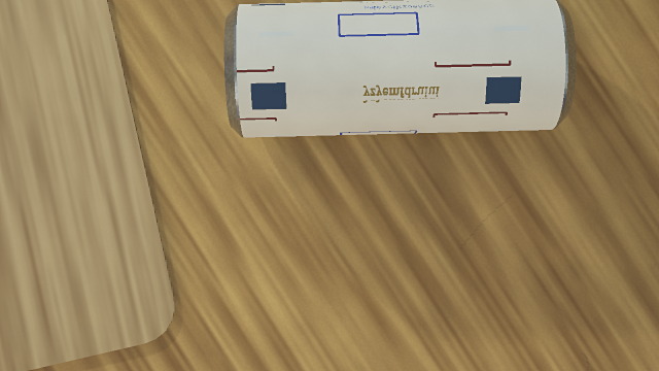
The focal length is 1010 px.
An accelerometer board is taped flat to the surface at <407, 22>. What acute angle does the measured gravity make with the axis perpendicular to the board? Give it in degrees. about 32 degrees
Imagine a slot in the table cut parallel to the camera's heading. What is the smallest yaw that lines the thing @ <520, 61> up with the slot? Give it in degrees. about 84 degrees
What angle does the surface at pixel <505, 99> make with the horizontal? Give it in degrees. about 39 degrees
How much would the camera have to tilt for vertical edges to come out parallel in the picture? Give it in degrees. about 88 degrees
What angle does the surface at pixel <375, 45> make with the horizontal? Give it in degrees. about 10 degrees
